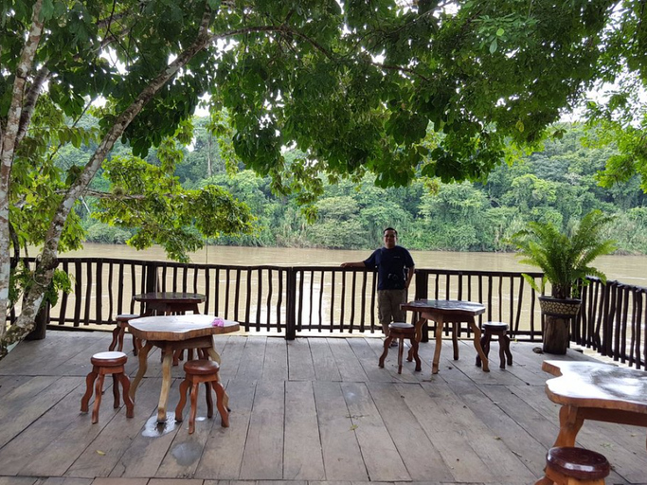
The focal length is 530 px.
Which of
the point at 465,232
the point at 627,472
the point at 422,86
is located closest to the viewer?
the point at 627,472

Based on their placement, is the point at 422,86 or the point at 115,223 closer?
the point at 422,86

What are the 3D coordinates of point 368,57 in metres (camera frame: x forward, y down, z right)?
(5.43, -1.91, 0.46)

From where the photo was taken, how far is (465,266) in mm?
27710

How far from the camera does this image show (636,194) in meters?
40.7

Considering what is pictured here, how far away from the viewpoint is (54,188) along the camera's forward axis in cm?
766

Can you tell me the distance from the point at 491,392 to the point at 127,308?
14086 mm

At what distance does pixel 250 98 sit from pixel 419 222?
34.7m

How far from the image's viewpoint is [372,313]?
760 cm

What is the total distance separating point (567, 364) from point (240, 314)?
13.4 m

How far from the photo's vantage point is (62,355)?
6020 mm

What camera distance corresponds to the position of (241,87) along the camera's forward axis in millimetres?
6191

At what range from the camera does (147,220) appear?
8.42 m

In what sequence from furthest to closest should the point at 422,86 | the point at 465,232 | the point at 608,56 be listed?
the point at 465,232, the point at 608,56, the point at 422,86

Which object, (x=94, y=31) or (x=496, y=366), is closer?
(x=94, y=31)

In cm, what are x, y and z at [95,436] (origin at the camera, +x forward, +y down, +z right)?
(364, 133, -157)

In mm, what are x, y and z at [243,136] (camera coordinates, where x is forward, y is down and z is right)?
(5968, -1194, -899)

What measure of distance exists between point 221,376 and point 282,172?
482cm

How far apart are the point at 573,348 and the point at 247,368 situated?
455 cm

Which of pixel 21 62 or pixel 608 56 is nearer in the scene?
pixel 21 62

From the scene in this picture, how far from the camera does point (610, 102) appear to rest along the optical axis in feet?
30.4

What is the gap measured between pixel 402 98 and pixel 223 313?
12823 mm

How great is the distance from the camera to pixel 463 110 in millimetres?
5530
